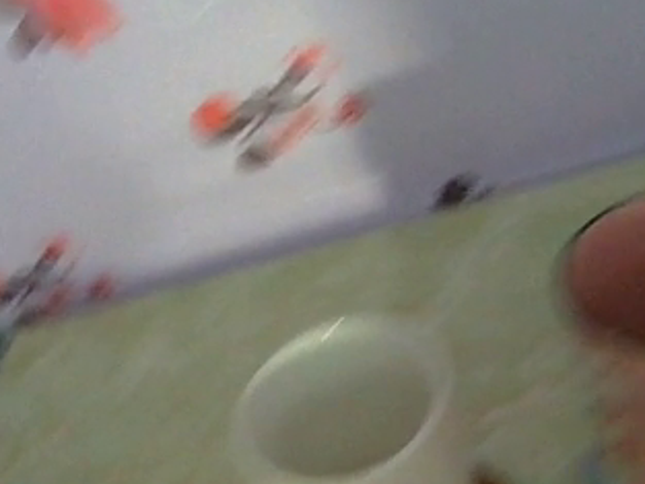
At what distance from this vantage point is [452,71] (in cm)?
53.8

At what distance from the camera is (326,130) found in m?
0.56

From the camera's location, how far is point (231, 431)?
1.516 ft

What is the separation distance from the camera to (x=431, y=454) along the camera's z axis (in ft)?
0.91

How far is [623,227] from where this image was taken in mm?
305

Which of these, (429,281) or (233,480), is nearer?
(233,480)

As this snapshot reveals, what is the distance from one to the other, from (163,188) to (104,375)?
0.462 ft

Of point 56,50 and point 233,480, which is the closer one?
point 233,480

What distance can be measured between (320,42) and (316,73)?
2.1cm

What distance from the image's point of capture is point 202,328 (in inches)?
21.60

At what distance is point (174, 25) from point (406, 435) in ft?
1.05

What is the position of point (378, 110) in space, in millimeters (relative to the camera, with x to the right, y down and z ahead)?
(38, -90, 554)

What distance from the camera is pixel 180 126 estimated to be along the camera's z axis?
56.2 centimetres

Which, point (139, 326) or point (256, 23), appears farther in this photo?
point (139, 326)

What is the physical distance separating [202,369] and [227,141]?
0.529ft

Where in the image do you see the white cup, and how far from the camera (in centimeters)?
[351, 445], 33.1 centimeters

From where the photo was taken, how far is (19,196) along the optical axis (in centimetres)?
59.4

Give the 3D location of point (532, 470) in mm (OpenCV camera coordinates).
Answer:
(98, 107, 375)
